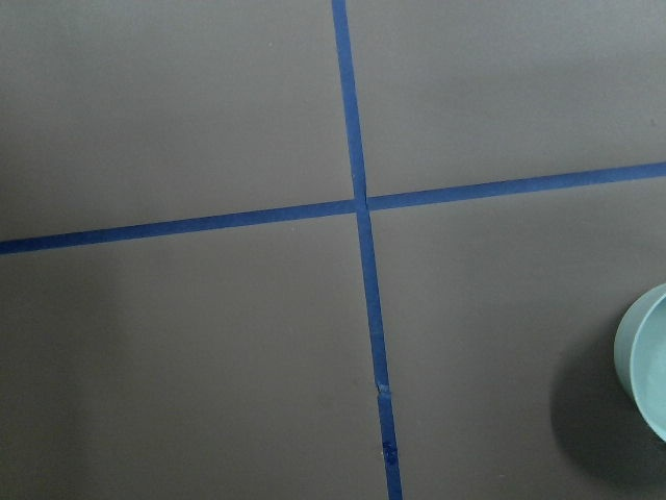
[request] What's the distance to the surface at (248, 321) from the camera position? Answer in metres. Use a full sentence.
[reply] The z-distance from the camera to the surface at (248, 321) is 0.356 metres.
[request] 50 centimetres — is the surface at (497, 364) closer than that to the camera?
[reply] Yes
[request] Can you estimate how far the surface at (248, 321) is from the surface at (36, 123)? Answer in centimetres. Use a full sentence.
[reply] The segment joining the surface at (36, 123) and the surface at (248, 321) has a length of 21.8 centimetres.
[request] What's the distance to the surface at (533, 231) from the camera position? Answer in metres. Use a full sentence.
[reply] The range from the camera to the surface at (533, 231) is 0.341 metres.
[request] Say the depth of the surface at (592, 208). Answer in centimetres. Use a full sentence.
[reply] The camera is separated from the surface at (592, 208) by 33.7 centimetres.
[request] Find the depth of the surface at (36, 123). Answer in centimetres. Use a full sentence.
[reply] Looking through the camera, the surface at (36, 123) is about 36.3 centimetres away.
